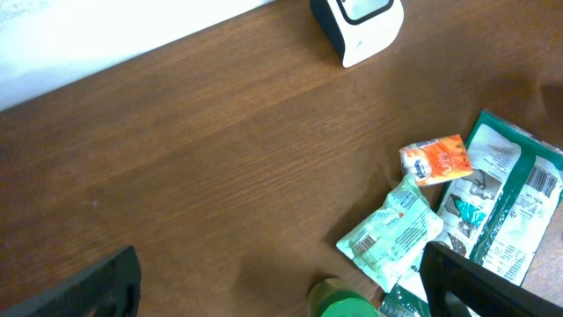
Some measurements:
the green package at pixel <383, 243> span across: 6.6 cm
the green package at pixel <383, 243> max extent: 11.3 cm
